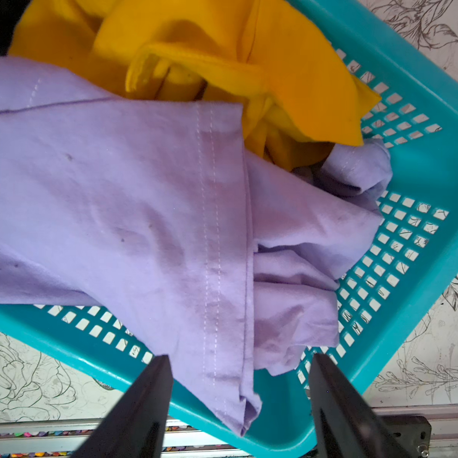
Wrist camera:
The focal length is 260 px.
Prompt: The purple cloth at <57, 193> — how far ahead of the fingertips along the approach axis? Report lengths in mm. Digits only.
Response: 56

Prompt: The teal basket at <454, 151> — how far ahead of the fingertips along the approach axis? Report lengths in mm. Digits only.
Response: 106

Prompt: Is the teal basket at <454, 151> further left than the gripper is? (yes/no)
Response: no

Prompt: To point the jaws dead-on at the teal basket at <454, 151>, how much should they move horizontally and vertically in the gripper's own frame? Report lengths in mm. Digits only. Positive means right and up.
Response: (136, 53)

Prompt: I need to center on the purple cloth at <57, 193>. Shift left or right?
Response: left

